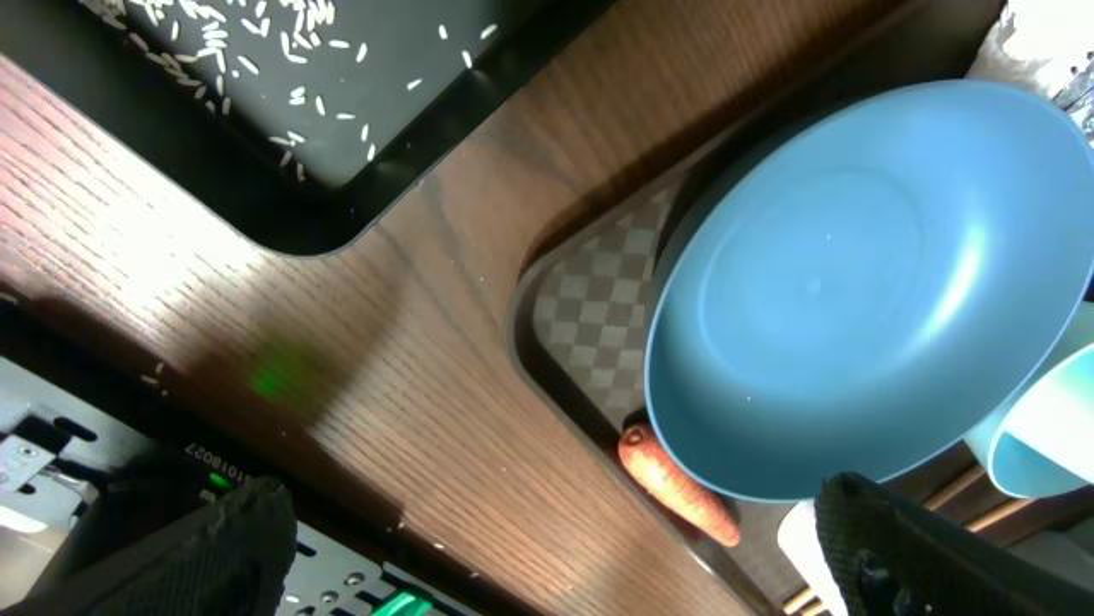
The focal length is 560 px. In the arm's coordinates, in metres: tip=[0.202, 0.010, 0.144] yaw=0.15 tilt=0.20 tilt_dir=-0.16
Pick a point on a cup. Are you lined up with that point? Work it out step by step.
Cup: at (1031, 442)
Spot straight below the gripper: (477, 205)
Error right in the image ~ 0.287 m
Error up in the image ~ -0.132 m
Image right, in the arm's axes = (cos(yaw), sin(yaw)) = (cos(0.15), sin(0.15)) = (0.989, 0.149)
Image up, in the arm's axes = (-sin(yaw), cos(yaw)) = (-0.149, 0.989)
Move = error right * image right + error up * image up = 0.287 * (0.989, 0.149) + (-0.132) * (-0.149, 0.989) = (0.304, -0.088) m
New position = tip + move = (0.202, 0.010) + (0.304, -0.088) = (0.506, -0.078) m
Length of the move = sqrt(0.304**2 + (-0.088)**2) = 0.316 m
Lined up (within 0.02 m)? 0.316 >= 0.02, so no
